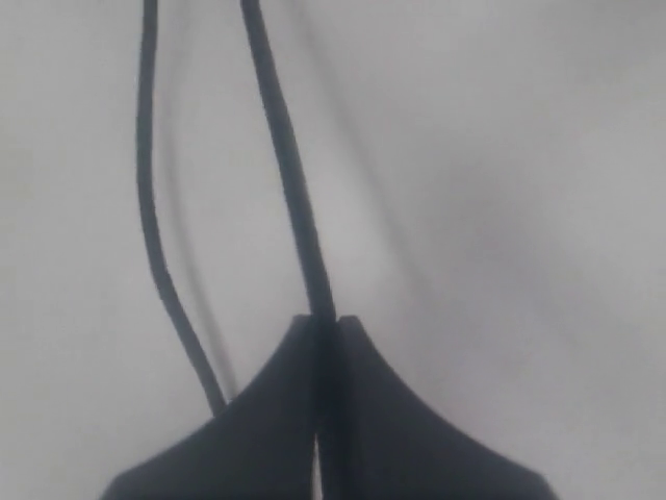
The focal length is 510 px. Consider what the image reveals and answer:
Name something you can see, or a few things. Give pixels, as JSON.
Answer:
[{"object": "free strand", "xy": [150, 208]}]

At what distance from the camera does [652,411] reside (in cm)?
21.0

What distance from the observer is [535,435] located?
0.219 metres

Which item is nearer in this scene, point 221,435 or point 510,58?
point 221,435

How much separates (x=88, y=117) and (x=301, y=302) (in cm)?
15.3

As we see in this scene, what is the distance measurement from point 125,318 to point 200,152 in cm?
9.4

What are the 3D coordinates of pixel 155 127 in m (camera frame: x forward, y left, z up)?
(0.267, 0.091, 0.051)

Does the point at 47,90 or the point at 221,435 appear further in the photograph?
the point at 47,90

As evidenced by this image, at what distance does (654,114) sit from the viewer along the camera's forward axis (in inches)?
8.45

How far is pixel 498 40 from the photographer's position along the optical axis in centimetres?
23.0

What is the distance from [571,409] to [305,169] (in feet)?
0.515

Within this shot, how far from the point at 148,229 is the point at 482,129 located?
0.172m

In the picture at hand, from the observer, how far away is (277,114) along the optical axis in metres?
0.252

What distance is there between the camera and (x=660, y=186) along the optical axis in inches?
8.39

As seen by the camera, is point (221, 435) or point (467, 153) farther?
point (467, 153)

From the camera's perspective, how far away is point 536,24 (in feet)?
0.745

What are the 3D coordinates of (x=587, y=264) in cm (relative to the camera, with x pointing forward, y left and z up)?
(21.8, -10.8, -1.6)

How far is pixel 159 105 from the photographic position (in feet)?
0.878
